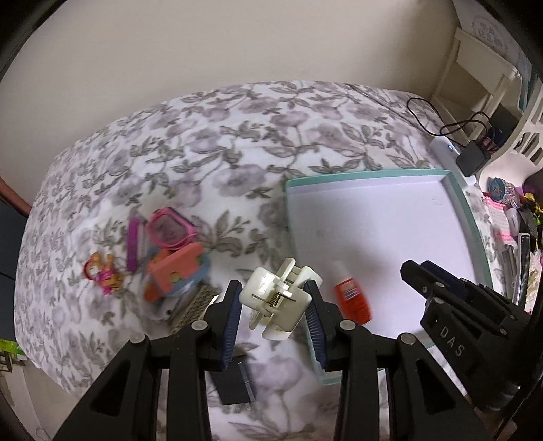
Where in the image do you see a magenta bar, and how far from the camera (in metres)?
[132, 247], 0.246 metres

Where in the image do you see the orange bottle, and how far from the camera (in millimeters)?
[351, 297], 194 millimeters

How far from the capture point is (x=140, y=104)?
398 mm

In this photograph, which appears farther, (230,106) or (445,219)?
(230,106)

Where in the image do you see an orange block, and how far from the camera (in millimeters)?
(174,268), 197 millimeters

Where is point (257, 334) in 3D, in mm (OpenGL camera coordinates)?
(-14, -110, -207)

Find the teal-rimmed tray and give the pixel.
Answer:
(470, 217)

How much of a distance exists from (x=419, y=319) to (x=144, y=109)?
2.314 ft

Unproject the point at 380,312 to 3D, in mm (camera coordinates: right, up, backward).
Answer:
(126, -91, -202)

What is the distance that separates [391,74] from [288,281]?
1.940 ft

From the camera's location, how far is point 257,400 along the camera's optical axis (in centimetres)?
17.5

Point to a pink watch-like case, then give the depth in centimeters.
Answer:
[171,232], 25.9 centimeters

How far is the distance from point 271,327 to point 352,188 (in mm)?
220

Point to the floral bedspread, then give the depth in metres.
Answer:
(210, 149), 0.308 metres

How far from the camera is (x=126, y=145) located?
13.71 inches

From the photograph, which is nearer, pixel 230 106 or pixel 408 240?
pixel 408 240

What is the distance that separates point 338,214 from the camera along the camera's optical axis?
0.250 m

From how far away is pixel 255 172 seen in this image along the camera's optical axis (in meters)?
0.283

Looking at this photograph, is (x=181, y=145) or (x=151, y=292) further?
(x=181, y=145)

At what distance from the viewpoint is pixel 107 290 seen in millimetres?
211

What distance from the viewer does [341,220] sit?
9.71 inches

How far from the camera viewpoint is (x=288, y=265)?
118 millimetres

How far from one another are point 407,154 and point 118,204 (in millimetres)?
507
